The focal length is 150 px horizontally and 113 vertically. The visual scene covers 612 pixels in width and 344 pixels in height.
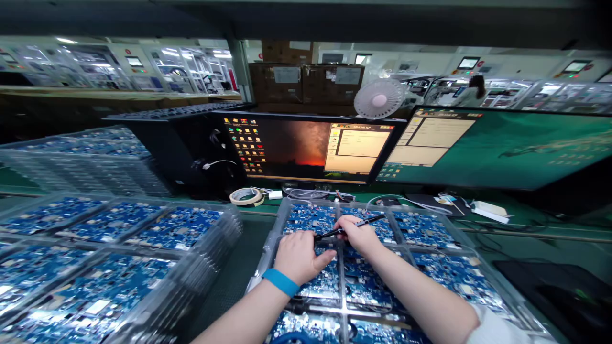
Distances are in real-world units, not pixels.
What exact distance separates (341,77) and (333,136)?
0.48m

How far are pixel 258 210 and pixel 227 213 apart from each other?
0.14 m

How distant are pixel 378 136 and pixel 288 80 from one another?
0.56 m

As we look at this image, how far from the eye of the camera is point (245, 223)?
438 millimetres

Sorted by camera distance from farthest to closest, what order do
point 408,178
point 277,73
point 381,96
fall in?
1. point 277,73
2. point 408,178
3. point 381,96

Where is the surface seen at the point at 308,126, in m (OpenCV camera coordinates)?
(-0.008, -0.147, 0.369)

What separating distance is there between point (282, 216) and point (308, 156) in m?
0.23

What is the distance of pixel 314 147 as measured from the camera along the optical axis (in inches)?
16.52

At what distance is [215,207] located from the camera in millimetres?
386

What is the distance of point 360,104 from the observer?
0.32 meters

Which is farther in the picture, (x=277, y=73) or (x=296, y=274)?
(x=277, y=73)

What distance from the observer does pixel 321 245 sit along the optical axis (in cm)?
35.5

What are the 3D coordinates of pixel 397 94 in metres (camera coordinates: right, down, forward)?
(0.168, -0.202, 0.298)

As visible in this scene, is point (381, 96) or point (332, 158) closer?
point (381, 96)

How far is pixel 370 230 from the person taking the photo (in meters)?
0.28

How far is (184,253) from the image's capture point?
0.27 m

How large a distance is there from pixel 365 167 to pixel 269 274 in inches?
15.95

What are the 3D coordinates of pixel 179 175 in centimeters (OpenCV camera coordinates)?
(-40.7, 1.6, 46.5)

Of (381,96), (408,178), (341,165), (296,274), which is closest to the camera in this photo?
(296,274)

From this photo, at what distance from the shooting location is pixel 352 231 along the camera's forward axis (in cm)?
26.5

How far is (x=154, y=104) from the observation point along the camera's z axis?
2.431 feet

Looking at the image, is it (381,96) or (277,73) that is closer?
(381,96)

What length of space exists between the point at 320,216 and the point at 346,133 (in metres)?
0.30
